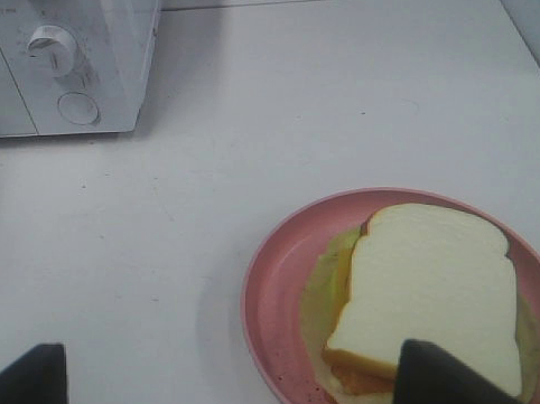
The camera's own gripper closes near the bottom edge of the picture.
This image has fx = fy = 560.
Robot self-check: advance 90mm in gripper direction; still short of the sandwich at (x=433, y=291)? yes
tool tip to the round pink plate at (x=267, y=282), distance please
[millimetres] 291
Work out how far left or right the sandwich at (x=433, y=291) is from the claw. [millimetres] right: 130
